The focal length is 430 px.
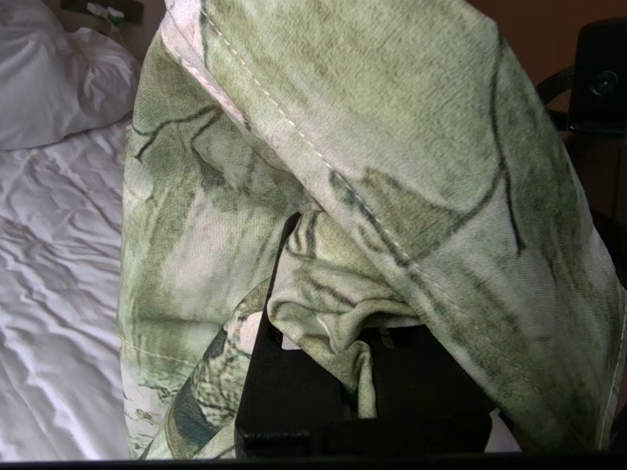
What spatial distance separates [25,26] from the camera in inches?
32.36

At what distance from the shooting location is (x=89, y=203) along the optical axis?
29.86 inches

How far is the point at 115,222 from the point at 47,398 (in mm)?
365

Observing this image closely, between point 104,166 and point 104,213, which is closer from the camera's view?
point 104,213

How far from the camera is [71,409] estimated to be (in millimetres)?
446

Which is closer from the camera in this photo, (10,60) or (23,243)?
(23,243)

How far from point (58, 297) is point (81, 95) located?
557mm

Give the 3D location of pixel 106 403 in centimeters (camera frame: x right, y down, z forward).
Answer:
(-24.0, 19.5, 46.7)

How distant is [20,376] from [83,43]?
103.7cm

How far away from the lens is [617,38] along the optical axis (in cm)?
19.0

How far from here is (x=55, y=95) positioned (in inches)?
33.22

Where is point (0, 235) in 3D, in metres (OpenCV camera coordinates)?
(-0.482, 0.001, 0.615)

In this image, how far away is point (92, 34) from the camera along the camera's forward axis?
1228mm

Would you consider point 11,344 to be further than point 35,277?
No

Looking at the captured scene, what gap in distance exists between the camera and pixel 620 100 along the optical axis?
0.629ft

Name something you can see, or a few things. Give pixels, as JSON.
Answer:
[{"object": "shirt", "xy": [330, 288]}]

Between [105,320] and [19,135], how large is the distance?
0.500 meters

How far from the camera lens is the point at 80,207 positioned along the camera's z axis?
73.7 centimetres
